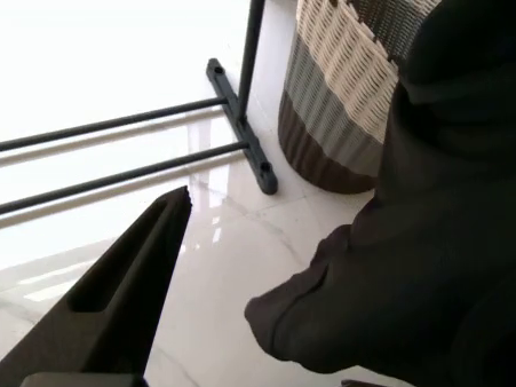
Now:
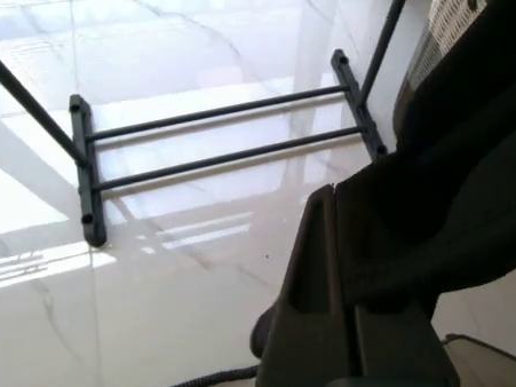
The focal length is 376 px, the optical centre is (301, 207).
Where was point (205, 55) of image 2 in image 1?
[47, 67]
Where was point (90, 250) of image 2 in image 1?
out of view
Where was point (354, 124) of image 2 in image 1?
[235, 139]
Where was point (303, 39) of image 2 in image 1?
[173, 48]
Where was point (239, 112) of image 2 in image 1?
[94, 134]
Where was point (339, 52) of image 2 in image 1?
[213, 61]
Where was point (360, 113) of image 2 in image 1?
[241, 127]
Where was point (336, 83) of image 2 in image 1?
[213, 95]
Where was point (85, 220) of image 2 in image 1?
out of view
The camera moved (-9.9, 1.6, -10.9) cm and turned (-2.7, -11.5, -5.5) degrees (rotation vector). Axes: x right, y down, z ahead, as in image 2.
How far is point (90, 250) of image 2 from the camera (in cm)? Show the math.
Same point in image 1: out of view, so can't triangulate
Estimated depth ~ 80.9 cm
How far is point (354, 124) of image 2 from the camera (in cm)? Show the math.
Same point in image 1: (235, 139)
Lens distortion: small
Corrected for the turn = (235, 139) rotated by (2.7, 11.5, 5.5) degrees = (318, 119)
Parallax in x = 318 - 354 = -36 px
Pixels from centre = 318 - 301 = 17 px
Depth = (focal length * move right - pixels from centre * move ahead) / parallax = (376 * (-9.9) - 17 * (-10.9)) / (-36) = (-3722.4 - (-185.3)) / (-36) = -3537.1 / (-36) = 98.3 cm
